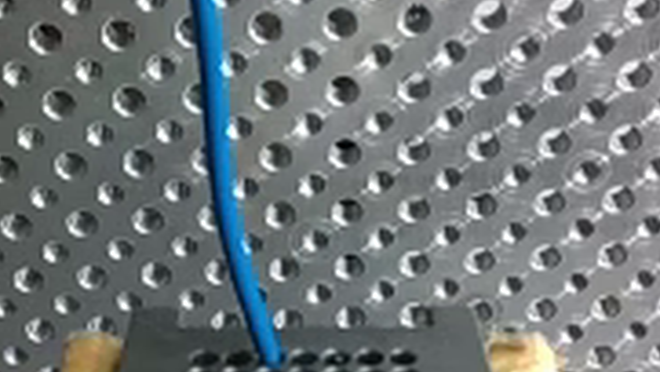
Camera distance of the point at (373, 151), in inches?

12.4 in

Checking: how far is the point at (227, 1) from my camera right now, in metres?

0.295 m

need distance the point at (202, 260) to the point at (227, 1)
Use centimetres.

8.3 cm

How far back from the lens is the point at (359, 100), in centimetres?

30.7 cm

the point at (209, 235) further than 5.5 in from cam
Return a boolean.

True

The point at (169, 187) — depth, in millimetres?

324 mm

